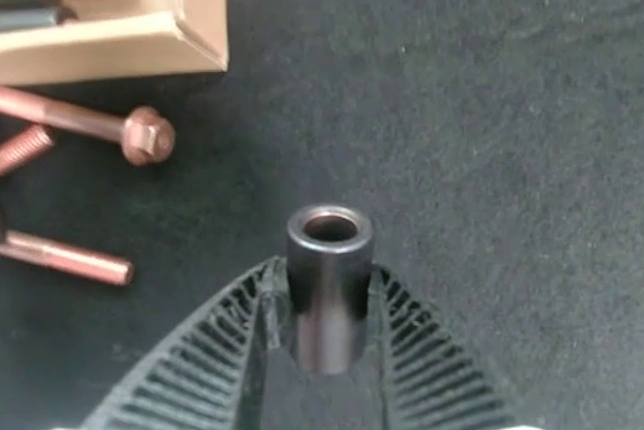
Guess the length of the dark sleeve.
=> close to 4 centimetres
what is distance of the dark sleeve to the camera
=> 12 centimetres, roughly.
